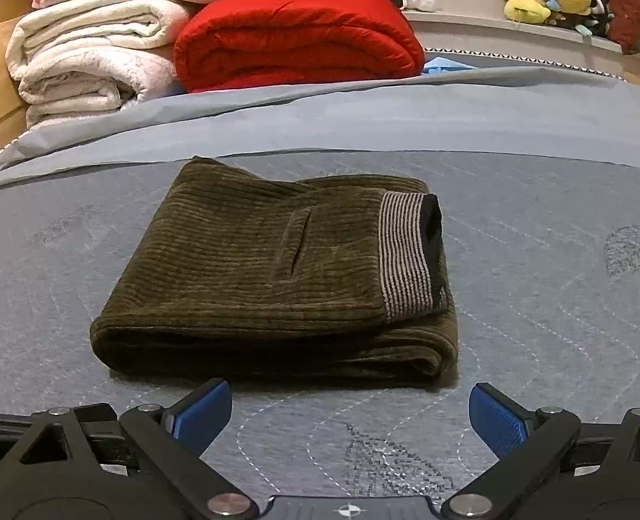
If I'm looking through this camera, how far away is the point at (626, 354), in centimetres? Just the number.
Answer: 31
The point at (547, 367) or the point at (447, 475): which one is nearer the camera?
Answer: point at (447, 475)
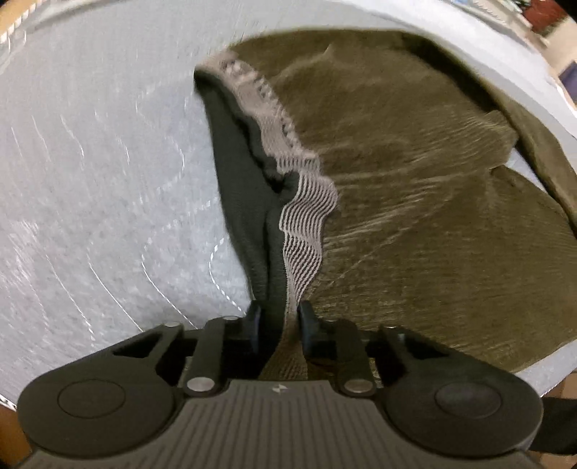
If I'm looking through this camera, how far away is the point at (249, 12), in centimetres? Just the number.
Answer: 34
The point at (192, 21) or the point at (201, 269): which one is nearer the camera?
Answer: point at (201, 269)
